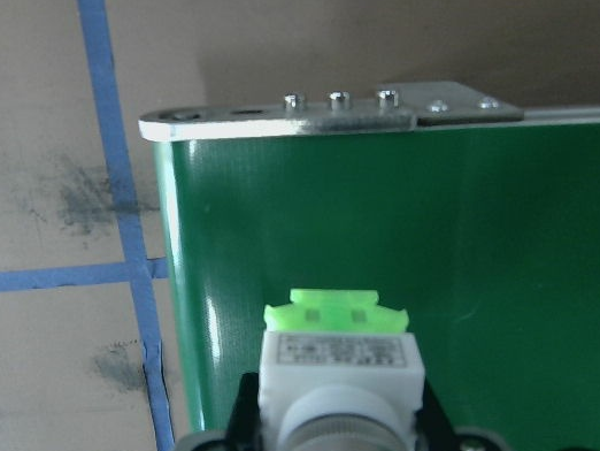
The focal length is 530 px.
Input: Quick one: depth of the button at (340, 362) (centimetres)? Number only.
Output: 13
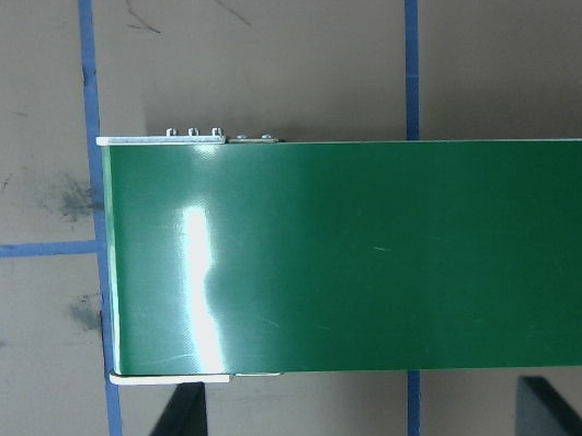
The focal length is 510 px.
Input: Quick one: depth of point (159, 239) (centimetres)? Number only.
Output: 33
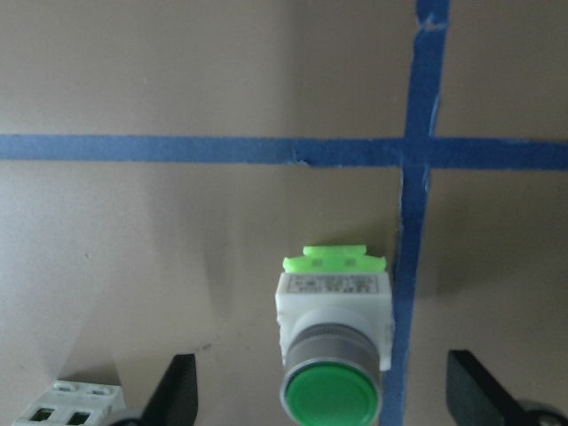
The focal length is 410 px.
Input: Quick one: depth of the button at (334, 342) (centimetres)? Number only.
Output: 11
